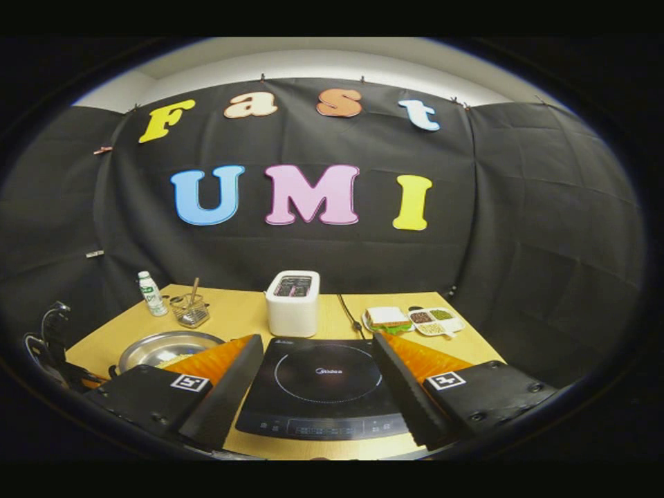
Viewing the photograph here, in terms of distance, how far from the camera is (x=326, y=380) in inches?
12.07

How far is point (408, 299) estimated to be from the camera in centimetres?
73.5

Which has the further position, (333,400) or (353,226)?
(353,226)

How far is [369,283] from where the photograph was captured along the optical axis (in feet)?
2.830

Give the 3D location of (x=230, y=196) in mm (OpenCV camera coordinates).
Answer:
(-392, -246, 730)

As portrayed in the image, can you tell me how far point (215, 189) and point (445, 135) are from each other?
1052mm

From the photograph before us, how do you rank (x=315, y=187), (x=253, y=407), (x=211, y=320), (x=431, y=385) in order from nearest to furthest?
(x=431, y=385) < (x=253, y=407) < (x=211, y=320) < (x=315, y=187)

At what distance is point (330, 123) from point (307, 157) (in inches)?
7.84

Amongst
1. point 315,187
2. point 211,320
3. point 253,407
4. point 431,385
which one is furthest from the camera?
point 315,187

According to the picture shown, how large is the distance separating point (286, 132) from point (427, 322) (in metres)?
0.891

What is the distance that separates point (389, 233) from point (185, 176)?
0.913 metres

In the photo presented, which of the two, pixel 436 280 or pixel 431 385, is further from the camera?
pixel 436 280

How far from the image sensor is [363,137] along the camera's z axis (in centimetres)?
69.4

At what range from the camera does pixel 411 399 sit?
0.204ft

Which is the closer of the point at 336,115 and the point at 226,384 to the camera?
the point at 226,384

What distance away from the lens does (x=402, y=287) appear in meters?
0.879

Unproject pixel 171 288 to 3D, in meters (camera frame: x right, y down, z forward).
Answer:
(-0.730, 0.187, 0.726)

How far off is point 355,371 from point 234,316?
17.81 inches

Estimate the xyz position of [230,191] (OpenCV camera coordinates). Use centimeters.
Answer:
(-39.1, -26.5, 72.5)

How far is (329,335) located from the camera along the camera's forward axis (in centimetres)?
51.7

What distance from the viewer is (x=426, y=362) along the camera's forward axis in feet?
0.290

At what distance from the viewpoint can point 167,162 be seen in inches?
24.86

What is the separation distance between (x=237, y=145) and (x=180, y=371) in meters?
0.868
